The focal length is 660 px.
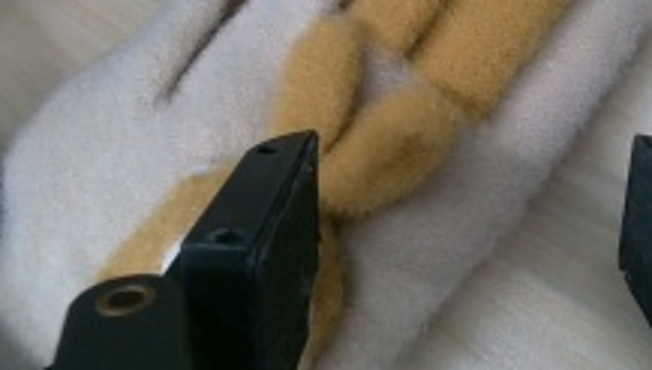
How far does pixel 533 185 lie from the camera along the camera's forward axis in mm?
129

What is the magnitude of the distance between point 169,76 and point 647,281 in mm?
107

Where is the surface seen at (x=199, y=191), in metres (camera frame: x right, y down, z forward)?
(-0.021, 0.001, 0.114)

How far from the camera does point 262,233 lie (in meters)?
0.073

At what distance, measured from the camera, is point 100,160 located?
0.490ft

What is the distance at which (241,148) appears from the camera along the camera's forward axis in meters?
0.127

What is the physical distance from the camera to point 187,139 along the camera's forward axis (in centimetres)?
14.3

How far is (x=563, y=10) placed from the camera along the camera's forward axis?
125 millimetres

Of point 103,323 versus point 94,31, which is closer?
point 103,323

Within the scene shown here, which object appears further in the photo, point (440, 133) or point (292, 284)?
point (440, 133)

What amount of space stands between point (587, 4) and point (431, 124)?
41mm

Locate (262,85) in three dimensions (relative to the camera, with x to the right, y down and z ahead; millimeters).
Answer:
(-13, -21, 139)

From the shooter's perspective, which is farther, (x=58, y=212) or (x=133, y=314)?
(x=58, y=212)

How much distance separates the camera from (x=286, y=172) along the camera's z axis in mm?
86

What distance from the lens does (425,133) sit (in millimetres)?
121

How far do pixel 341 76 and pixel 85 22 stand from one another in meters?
0.125

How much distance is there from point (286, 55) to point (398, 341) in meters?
0.063

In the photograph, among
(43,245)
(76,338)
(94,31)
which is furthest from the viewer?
(94,31)

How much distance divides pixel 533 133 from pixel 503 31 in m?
0.021

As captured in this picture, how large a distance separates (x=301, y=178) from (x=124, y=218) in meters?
0.062

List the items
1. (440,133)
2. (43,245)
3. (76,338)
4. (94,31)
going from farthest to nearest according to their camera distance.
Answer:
(94,31) > (43,245) > (440,133) > (76,338)

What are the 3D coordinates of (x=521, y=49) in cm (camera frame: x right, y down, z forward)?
(3.9, -2.7, 12.5)

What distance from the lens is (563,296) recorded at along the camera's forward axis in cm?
12.6
